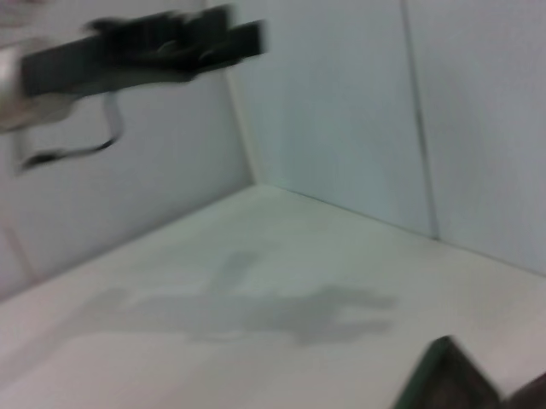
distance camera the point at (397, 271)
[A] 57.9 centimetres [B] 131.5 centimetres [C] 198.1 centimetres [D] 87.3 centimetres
[A] 57.9 centimetres

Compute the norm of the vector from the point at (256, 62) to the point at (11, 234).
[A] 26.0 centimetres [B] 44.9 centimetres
[B] 44.9 centimetres

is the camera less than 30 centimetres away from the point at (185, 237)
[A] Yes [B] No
[B] No

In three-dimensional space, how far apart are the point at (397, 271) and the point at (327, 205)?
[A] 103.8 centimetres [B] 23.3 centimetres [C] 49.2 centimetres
[B] 23.3 centimetres

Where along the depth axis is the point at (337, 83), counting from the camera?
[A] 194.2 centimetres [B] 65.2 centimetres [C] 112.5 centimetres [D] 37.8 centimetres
[B] 65.2 centimetres

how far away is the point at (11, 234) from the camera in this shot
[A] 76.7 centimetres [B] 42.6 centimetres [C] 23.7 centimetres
[A] 76.7 centimetres

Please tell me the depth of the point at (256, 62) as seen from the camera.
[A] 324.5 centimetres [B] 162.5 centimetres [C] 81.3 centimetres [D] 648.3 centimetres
[C] 81.3 centimetres

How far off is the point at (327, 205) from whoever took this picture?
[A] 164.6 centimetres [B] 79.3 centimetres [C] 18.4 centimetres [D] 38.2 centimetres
[B] 79.3 centimetres

